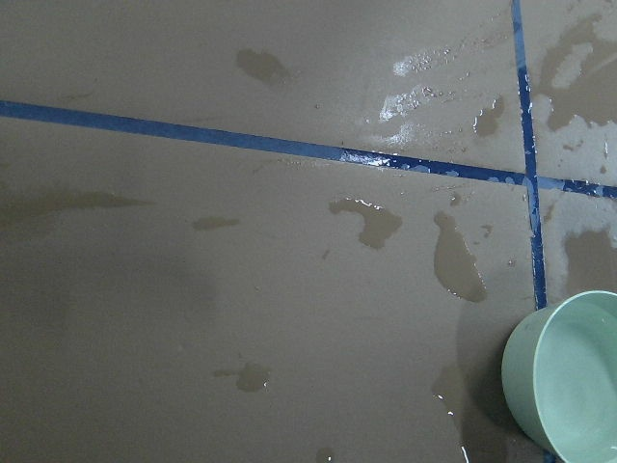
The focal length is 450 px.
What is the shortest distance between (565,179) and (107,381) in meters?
0.364

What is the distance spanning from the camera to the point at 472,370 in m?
0.311

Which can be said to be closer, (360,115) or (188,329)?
(188,329)

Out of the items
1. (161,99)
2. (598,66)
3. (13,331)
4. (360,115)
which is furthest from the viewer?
(598,66)

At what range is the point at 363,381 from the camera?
28.9 cm

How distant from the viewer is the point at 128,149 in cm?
27.5

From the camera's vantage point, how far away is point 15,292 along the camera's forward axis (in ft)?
0.803

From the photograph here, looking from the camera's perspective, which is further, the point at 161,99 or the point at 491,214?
the point at 491,214

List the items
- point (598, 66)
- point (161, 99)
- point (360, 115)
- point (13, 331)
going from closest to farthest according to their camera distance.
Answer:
point (13, 331) → point (161, 99) → point (360, 115) → point (598, 66)

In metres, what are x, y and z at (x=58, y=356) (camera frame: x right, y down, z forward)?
(-0.137, 0.067, 0.245)

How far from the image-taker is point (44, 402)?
23.9cm

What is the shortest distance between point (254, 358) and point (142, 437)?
0.074 m

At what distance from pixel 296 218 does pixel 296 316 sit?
0.064m

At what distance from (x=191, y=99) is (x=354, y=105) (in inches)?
4.48

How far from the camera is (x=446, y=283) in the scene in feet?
1.044

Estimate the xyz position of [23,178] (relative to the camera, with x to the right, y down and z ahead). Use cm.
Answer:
(-16.3, -3.2, 25.6)

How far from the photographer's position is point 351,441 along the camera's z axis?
28.0cm

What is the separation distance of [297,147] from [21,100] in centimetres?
16.8

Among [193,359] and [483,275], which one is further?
[483,275]

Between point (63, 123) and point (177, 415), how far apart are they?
184mm

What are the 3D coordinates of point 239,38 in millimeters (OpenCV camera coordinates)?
(-48, -135, 309)

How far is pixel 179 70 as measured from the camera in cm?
29.3

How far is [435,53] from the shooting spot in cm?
35.3
